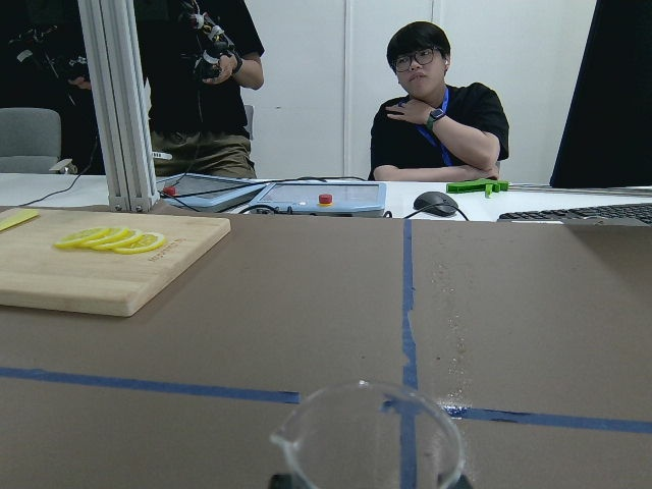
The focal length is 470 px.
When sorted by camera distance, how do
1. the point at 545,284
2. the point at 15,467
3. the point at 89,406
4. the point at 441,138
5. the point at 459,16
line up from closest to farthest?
the point at 15,467 < the point at 89,406 < the point at 545,284 < the point at 441,138 < the point at 459,16

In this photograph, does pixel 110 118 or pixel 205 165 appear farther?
pixel 205 165

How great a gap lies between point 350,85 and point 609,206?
1.665 m

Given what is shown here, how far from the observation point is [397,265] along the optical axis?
51.2 centimetres

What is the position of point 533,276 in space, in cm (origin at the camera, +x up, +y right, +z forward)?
(-3.5, 21.1, 48.3)

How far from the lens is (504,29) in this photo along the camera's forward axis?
7.435ft

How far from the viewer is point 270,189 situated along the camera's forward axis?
44.61 inches

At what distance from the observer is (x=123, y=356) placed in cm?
35.5

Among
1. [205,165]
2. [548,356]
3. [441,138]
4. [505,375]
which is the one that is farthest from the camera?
[205,165]

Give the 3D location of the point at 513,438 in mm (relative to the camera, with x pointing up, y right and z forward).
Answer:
(-113, 108, 272)

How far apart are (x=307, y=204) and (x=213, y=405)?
29.02 inches

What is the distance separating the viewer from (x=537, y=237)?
591 millimetres

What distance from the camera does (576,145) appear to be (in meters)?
0.654

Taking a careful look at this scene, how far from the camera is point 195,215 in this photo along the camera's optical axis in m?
0.678

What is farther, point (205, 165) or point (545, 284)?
point (205, 165)

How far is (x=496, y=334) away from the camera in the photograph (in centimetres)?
37.8

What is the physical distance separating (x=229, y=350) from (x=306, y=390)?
0.077 m

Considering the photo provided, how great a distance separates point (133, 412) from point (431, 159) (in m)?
1.377

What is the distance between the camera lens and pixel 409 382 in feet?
1.056

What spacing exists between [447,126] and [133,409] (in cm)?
134.3

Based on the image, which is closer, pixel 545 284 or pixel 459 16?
pixel 545 284

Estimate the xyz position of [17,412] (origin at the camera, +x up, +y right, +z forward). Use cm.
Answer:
(-10.7, -19.6, 29.7)

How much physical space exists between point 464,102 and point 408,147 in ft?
0.741
